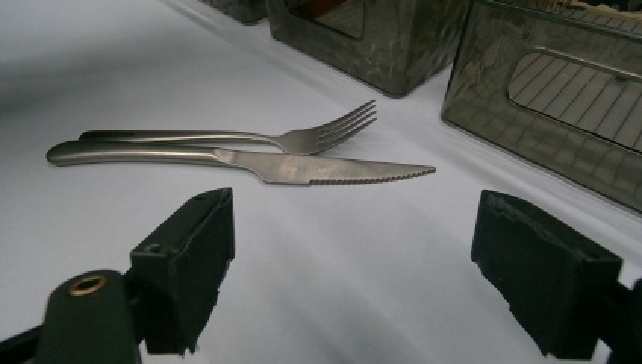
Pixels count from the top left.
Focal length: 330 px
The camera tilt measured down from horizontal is 48°.
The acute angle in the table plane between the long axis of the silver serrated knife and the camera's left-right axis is 7°.
